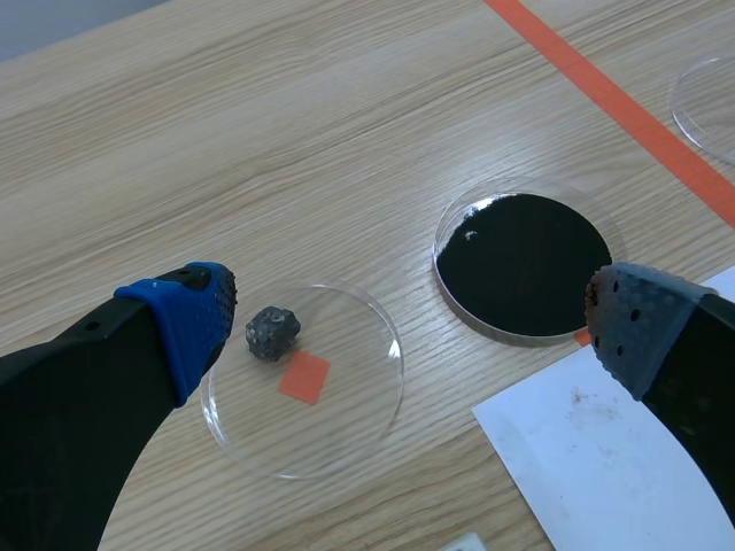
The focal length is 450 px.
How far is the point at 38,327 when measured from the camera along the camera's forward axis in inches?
9.07

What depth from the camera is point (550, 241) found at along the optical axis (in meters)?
0.220

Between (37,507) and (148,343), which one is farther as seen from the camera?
(148,343)

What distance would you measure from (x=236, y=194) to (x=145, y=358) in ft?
0.623

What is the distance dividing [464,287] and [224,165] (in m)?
0.161

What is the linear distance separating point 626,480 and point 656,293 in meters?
0.121

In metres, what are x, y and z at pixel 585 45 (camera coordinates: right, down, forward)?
(0.138, -0.154, 0.289)

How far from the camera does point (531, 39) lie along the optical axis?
0.972 feet

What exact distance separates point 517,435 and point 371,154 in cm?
16.9

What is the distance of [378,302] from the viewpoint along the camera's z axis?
0.716ft

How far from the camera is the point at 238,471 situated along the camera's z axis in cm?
18.8

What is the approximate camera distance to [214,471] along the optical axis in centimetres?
18.9

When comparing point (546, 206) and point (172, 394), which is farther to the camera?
point (546, 206)

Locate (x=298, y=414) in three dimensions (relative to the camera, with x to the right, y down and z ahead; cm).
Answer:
(-3.2, 5.7, 19.7)

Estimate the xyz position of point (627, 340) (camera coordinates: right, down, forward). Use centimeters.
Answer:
(5.5, 1.2, 9.6)

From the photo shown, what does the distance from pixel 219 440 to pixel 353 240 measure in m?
0.114

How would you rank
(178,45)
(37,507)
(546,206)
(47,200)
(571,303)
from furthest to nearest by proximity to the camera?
(178,45)
(47,200)
(546,206)
(571,303)
(37,507)

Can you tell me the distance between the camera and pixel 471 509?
0.174 m

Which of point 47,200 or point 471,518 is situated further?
point 47,200

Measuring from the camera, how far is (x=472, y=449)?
0.602ft

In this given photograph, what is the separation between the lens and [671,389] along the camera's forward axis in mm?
87

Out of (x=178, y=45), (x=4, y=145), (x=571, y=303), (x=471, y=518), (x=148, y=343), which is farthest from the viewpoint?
(x=178, y=45)
